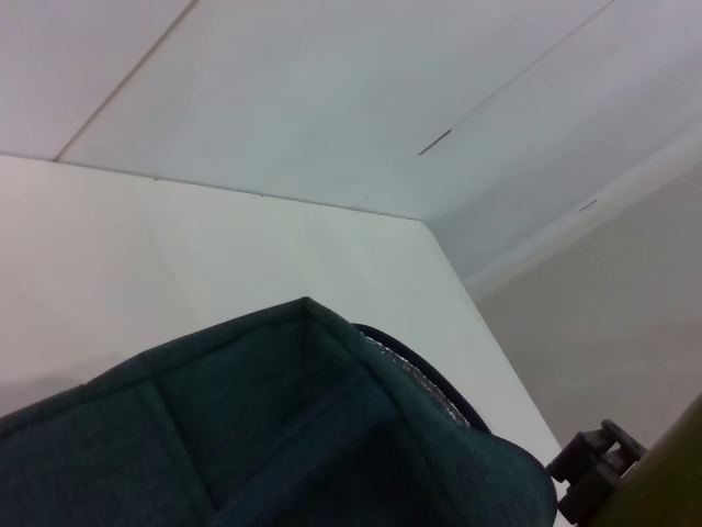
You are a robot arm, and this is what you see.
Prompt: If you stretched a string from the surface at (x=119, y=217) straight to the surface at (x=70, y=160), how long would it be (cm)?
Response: about 4.9 cm

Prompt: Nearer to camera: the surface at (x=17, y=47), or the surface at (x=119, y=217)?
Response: the surface at (x=17, y=47)

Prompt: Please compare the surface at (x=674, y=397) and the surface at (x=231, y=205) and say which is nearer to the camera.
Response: the surface at (x=231, y=205)

